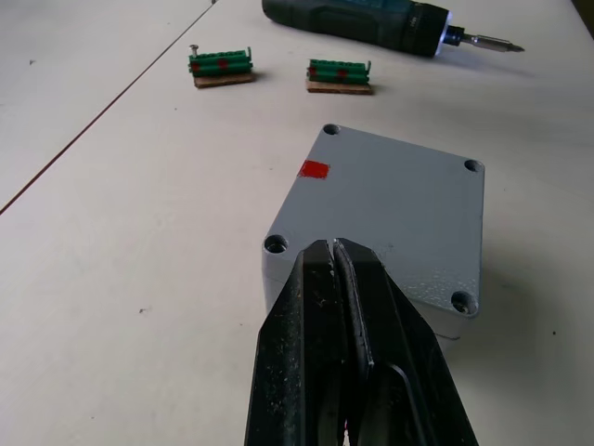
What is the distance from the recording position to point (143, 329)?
0.154 meters

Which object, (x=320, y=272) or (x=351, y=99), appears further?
(x=351, y=99)

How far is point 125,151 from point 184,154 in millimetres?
36

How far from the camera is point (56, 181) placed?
206mm

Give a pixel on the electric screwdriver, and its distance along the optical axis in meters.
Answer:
(372, 24), 0.294 meters

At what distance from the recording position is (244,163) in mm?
220

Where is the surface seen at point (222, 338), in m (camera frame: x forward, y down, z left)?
(0.153, 0.049, 0.032)

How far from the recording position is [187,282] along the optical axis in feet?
0.554

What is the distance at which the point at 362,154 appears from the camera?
0.150 metres

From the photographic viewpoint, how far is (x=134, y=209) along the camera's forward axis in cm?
19.5

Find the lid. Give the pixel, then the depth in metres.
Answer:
[390, 217], 0.130 metres

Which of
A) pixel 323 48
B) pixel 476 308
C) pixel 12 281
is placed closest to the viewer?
pixel 476 308

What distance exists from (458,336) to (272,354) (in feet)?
0.243

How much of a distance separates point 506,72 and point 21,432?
380 mm

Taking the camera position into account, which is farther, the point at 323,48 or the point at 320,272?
the point at 323,48

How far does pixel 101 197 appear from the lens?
0.199 meters

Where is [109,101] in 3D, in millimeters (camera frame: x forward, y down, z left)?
(255, -85, 132)

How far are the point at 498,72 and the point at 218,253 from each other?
10.91 inches

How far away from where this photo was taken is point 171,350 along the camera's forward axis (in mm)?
149
